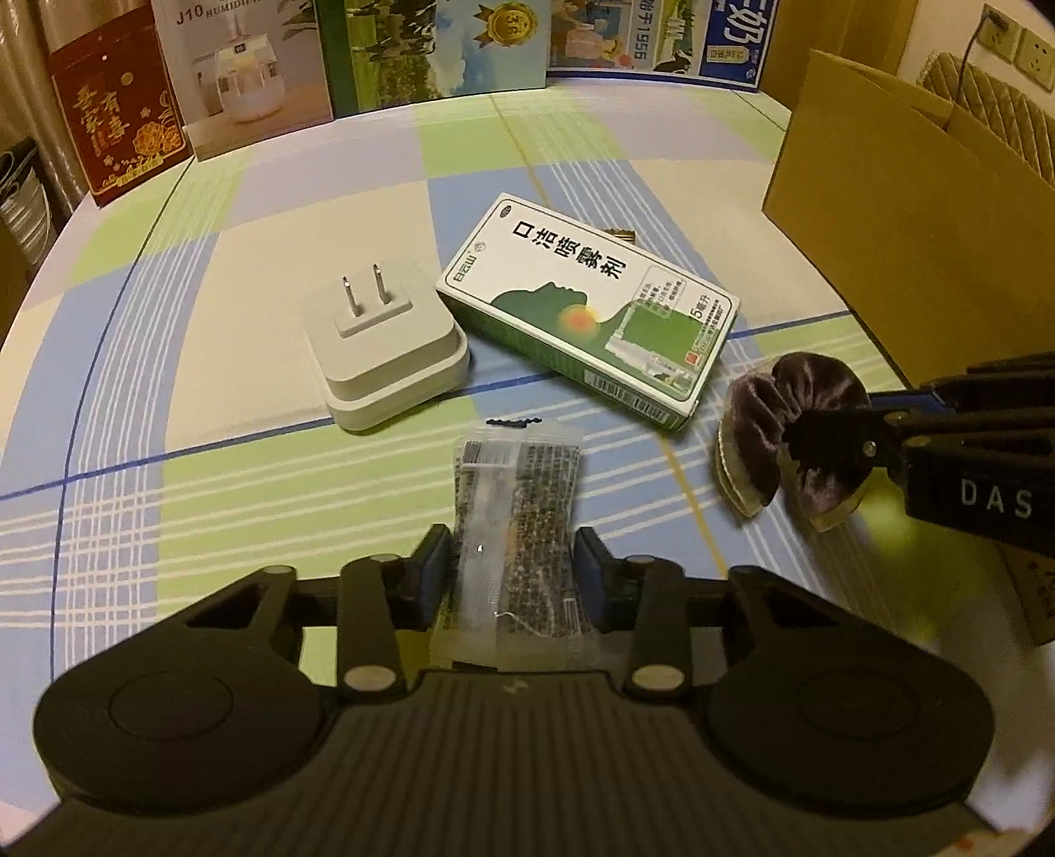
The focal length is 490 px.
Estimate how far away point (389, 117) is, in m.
0.352
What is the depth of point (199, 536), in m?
0.162
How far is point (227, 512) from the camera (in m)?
0.168
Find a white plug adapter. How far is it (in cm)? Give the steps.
Location: (386, 343)
Endpoints: (318, 369), (448, 310)
Apparent size = √((448 - 318)² + (369 - 310)²) = 143 px
Real size ≈ 5.5 cm
Distance from the camera = focal length · real size / apparent size = 490 · 5.5 / 143 = 18.8 cm
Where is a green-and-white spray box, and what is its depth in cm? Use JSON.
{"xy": [587, 310], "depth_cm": 18.2}
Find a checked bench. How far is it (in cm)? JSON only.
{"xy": [264, 218], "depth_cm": 27.2}
